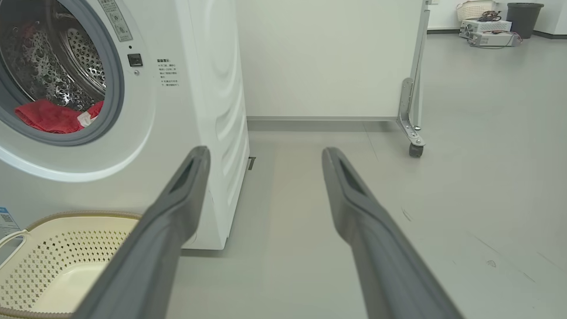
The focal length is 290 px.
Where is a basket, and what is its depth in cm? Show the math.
Location: (469, 10)
Edge pixels: (457, 12), (494, 6)
Apparent size = √((494 − 457)² + (12 − 6)²) = 37 px
Real size ≈ 28.6 cm
Distance = focal length × real size / apparent size = 290 × 28.6 / 37 = 224.2 cm
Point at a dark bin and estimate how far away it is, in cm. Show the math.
Location: (522, 10)
Edge pixels: (521, 37), (526, 3)
Apparent size = √((526 − 521)² + (37 − 3)²) = 34 px
Real size ≈ 24.8 cm
Distance = focal length × real size / apparent size = 290 × 24.8 / 34 = 211.5 cm
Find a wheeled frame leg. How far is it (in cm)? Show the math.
Location: (407, 87)
Edge pixels: (402, 83), (415, 157)
Apparent size = √((415 − 402)² + (157 − 83)²) = 75 px
Real size ≈ 26.4 cm
Distance = focal length × real size / apparent size = 290 × 26.4 / 75 = 102.1 cm
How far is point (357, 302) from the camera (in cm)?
56.2
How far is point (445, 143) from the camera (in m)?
1.040
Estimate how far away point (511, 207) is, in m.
0.747
